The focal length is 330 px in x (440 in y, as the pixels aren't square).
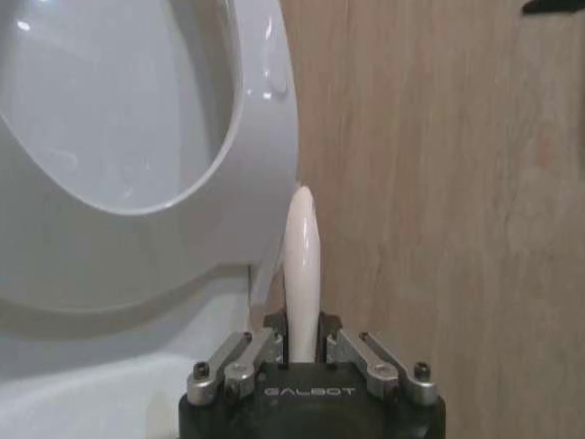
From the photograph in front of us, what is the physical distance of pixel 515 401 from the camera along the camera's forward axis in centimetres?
46.7

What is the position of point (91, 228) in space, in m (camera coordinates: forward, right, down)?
(0.220, -0.137, 0.005)

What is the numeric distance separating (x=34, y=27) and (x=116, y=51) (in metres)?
0.065

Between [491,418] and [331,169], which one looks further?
[331,169]

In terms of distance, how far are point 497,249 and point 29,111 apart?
57.7 cm

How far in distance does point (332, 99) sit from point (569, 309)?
0.480 metres

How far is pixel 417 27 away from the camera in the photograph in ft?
1.951

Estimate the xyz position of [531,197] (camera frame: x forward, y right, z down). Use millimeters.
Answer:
(471, 339, -24)

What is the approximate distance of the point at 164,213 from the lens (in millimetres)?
247

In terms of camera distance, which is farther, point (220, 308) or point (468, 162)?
point (468, 162)

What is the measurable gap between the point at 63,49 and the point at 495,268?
0.572 meters

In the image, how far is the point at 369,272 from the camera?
0.624 m

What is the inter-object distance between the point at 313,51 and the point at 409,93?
250mm

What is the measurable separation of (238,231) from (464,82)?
0.440 m

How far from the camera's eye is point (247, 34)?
32.7 cm

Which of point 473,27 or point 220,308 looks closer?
point 220,308

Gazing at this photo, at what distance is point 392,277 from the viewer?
594 millimetres

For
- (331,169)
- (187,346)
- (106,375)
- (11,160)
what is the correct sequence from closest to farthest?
(11,160) → (106,375) → (187,346) → (331,169)

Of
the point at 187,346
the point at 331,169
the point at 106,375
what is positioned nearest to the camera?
the point at 106,375

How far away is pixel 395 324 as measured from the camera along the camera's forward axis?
1.924 ft

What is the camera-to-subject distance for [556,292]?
447 mm

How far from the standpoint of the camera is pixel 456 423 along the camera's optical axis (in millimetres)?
515

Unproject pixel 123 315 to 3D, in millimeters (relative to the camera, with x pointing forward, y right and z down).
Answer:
(275, -144, 61)
